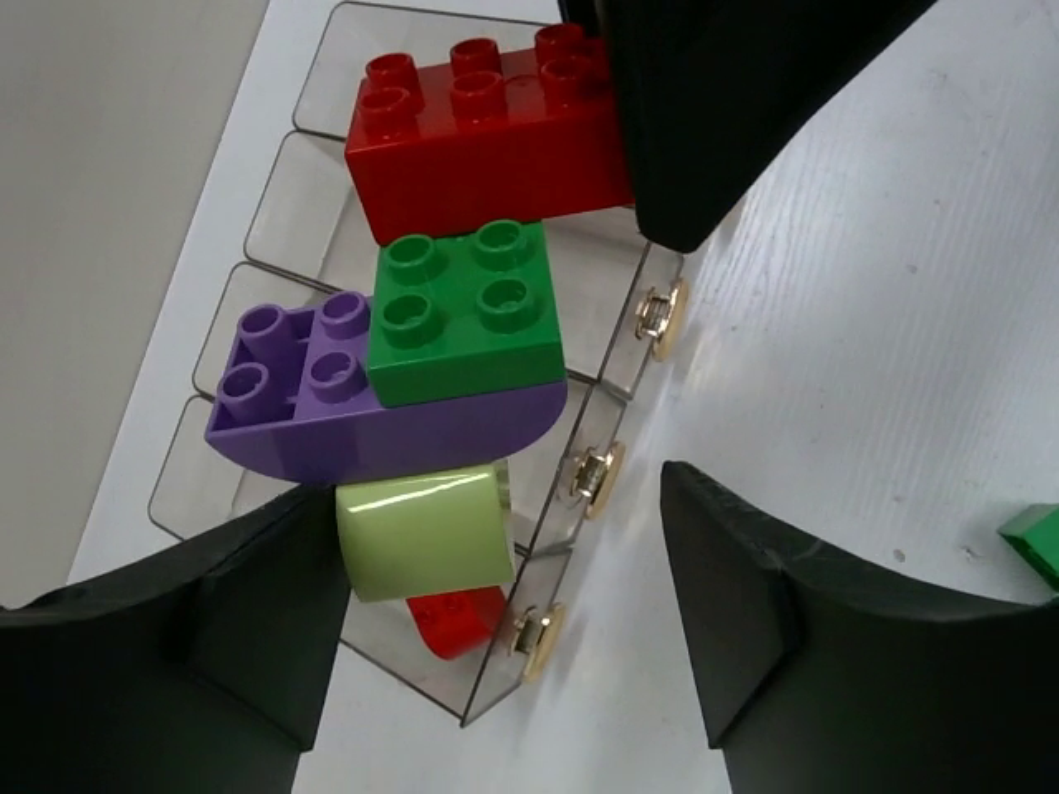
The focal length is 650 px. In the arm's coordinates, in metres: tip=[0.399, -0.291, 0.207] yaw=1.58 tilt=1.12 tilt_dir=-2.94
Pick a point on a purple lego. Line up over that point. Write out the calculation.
Purple lego: pixel (300, 417)
Where the gripper would land: (508, 476)
Gap right in the picture ≈ -0.014 m
Gap up in the picture ≈ 0.007 m
Picture right, in the arm's axes = (cos(yaw), sin(yaw)) = (cos(1.58), sin(1.58)) = (-0.009, 1.000)
Picture up, in the arm's axes = (-sin(yaw), cos(yaw)) = (-1.000, -0.009)
Move = gap right · picture right + gap up · picture up = -0.014 · (-0.009, 1.000) + 0.007 · (-1.000, -0.009) = (-0.007, -0.014) m
Target = tip + move = (0.399, -0.291) + (-0.007, -0.014) = (0.392, -0.305) m
Distance to move = √((-0.007)² + (-0.014)²) = 0.016 m
Lined up already (within 0.02 m)? 0.016 < 0.02, so yes
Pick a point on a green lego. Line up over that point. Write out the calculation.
Green lego: pixel (424, 533)
Where the gripper would land: (508, 476)
Gap right in the picture ≈ -0.003 m
Gap up in the picture ≈ -0.012 m
Picture right, in the arm's axes = (cos(yaw), sin(yaw)) = (cos(1.58), sin(1.58)) = (-0.009, 1.000)
Picture up, in the arm's axes = (-sin(yaw), cos(yaw)) = (-1.000, -0.009)
Move = gap right · picture right + gap up · picture up = -0.003 · (-0.009, 1.000) + (-0.012) · (-1.000, -0.009) = (0.012, -0.003) m
Target = tip + move = (0.399, -0.291) + (0.012, -0.003) = (0.411, -0.294) m
Distance to move = √(0.012² + (-0.003)²) = 0.012 m
Lined up already (within 0.02 m)? 0.012 < 0.02, so yes
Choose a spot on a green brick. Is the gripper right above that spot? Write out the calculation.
Green brick: pixel (465, 318)
Where the gripper would land: (508, 476)
Gap right in the picture ≈ 0.014 m, ignoring height (the point only appears left of the landing spot because of the viewpoint)
Gap up in the picture ≈ 0.022 m
Picture right, in the arm's axes = (cos(yaw), sin(yaw)) = (cos(1.58), sin(1.58)) = (-0.009, 1.000)
Picture up, in the arm's axes = (-sin(yaw), cos(yaw)) = (-1.000, -0.009)
Move = gap right · picture right + gap up · picture up = 0.014 · (-0.009, 1.000) + 0.022 · (-1.000, -0.009) = (-0.022, 0.014) m
Target = tip + move = (0.399, -0.291) + (-0.022, 0.014) = (0.377, -0.277) m
Distance to move = √((-0.022)² + 0.014²) = 0.026 m
Lined up (within 0.02 m)? 0.026 ≥ 0.02, so no
